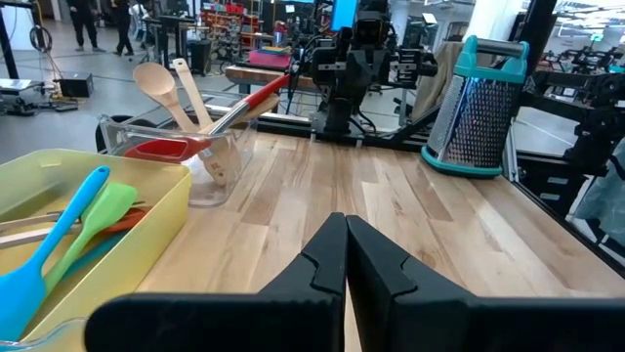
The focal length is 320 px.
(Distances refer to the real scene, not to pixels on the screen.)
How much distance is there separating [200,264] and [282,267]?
81 millimetres

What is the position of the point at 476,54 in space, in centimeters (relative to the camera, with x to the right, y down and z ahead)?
(32.2, -24.9, 62.7)

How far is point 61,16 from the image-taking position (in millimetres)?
4241

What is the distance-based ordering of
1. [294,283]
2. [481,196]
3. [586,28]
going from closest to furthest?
[294,283]
[481,196]
[586,28]

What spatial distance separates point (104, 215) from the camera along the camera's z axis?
0.30 metres

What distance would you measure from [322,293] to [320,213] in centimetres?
36.7

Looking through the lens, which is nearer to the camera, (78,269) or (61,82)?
(78,269)

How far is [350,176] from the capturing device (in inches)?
21.33

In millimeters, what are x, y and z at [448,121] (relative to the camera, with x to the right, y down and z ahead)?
(264, -113, 623)

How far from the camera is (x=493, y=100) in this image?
59.6 centimetres

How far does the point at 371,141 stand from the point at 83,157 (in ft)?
1.74

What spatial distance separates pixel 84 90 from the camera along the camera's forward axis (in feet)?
10.38

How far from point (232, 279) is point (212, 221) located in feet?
0.33

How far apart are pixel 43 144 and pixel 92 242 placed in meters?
2.48

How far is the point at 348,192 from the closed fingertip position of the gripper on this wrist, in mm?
382

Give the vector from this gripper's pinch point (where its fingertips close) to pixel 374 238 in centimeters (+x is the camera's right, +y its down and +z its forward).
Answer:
(0.6, -0.3, -2.4)

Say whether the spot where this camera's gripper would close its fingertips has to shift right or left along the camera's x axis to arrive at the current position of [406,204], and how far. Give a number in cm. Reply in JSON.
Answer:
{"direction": "right", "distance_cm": 12.8}

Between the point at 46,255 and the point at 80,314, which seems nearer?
the point at 80,314

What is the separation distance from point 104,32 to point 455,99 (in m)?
5.27

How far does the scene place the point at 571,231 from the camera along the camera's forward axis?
47.1 centimetres

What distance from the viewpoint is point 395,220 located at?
43.3 cm

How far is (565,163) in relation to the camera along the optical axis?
0.76 m

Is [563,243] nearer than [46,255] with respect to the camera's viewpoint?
No

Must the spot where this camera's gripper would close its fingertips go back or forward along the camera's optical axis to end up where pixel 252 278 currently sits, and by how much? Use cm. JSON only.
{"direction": "forward", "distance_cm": 19.6}

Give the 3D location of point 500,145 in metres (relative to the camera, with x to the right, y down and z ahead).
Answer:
(0.372, -0.068, 0.630)

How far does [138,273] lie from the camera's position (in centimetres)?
27.8

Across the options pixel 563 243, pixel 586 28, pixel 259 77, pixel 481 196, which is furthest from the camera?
pixel 586 28
